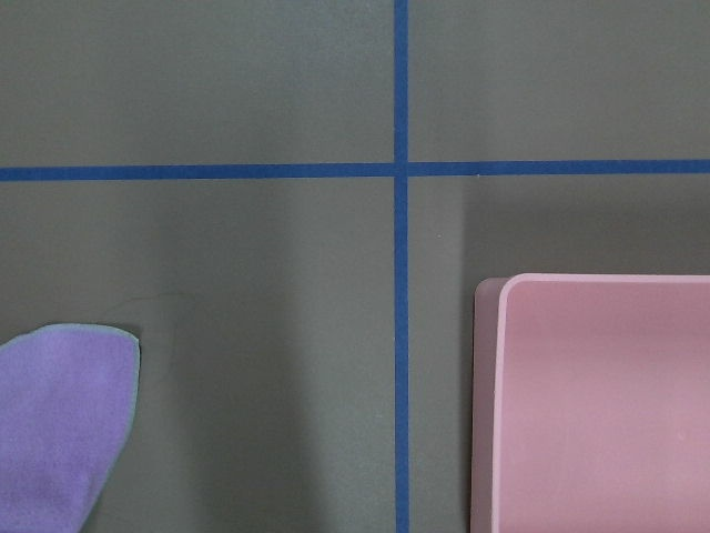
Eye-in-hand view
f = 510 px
depth check: pixel 486,368 vs pixel 273,26, which is farther
Between pixel 273,26 and pixel 486,368, the one that lies farther from the camera is pixel 273,26.
Report the depth value at pixel 394,88. Answer in centimeters.
Pixel 394,88 is at a depth of 37.5 centimetres.
Tell me the distance from the viewpoint to pixel 631,240. Answer in centimeters.
Along the camera's viewing axis, pixel 631,240 is 37.7 centimetres out.
What depth would a depth sensor at the camera report for pixel 192,313 in centimeters?
The distance from the camera to pixel 192,313 is 38.3 centimetres.
Measure how far pixel 273,26 and pixel 568,249 are from each other. Answer in centimeters.
Straight-line distance, pixel 273,26 to pixel 568,249: 27.1 centimetres.
Compute the depth of pixel 568,249 in camera coordinates. Answer in centimeters.
From where the picture was taken, pixel 568,249 is about 37.8 centimetres away.
Where along the depth axis is pixel 367,382, counting from the camera in centimeters?
Along the camera's viewing axis, pixel 367,382 is 38.3 centimetres out.
